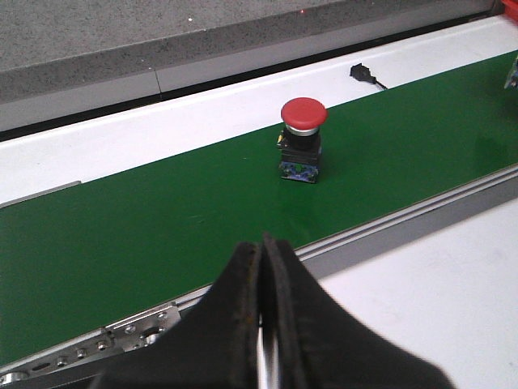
What depth does the camera see the red button near (303,113) at? Give it in millimeters.

~313 mm.

How wide should I open the fingers to get around the red button near (303,113)? Give it in millimeters.

~36 mm.

